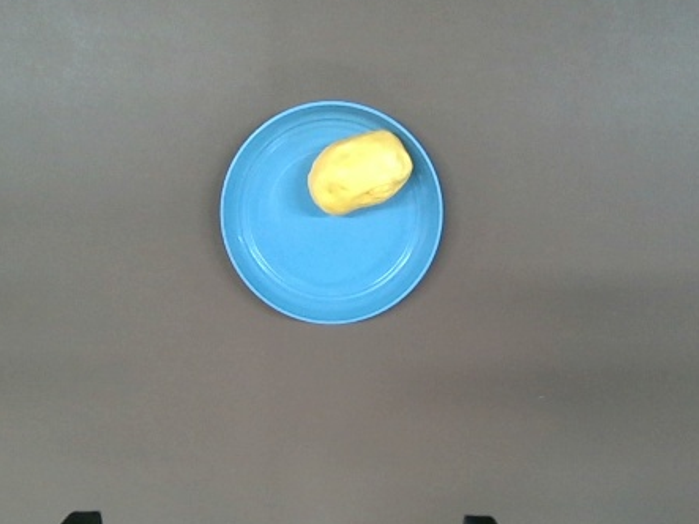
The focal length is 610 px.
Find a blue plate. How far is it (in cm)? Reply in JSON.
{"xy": [316, 265], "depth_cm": 57.0}
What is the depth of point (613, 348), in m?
0.587
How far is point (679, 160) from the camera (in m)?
0.543
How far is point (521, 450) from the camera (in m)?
0.617
